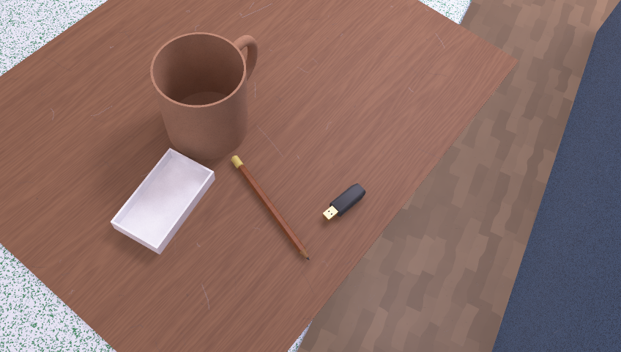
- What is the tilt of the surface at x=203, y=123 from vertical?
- approximately 0°
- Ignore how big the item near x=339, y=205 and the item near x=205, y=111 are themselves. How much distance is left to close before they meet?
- approximately 10.6 cm
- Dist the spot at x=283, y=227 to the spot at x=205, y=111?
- approximately 12.2 cm
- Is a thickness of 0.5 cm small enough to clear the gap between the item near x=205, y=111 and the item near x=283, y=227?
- yes
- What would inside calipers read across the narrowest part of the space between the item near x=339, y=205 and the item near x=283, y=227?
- approximately 3.1 cm
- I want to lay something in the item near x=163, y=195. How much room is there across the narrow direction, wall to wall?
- approximately 4.5 cm
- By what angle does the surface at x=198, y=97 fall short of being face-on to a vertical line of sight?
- approximately 1°
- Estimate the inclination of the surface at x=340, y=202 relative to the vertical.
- approximately 89°
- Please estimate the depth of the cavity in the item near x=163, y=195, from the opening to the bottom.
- approximately 1.3 cm
